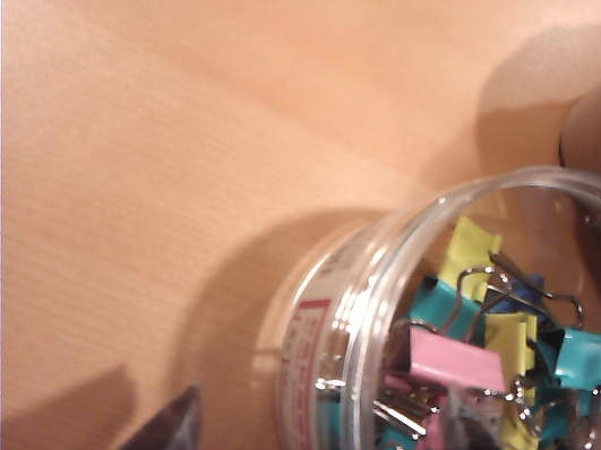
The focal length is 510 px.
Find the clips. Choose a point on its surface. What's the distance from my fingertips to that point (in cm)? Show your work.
Where the fingertips would meet: at (321, 406), depth ≈ 9.5 cm
Clips: at (486, 352), depth ≈ 12.6 cm
Forward = object depth − fingertip depth = 12.6 − 9.5 = 3.1 cm
Right of the fingertips ≈ 3.7 cm
Down from the fingertips ≈ -0.1 cm
Distance = √(forward² + right² + down²) = √(3.1² + 3.7² + (-0.1)²) = 4.8 cm
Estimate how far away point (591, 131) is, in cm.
17.6
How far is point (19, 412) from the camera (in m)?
0.118
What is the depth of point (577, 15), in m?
0.218
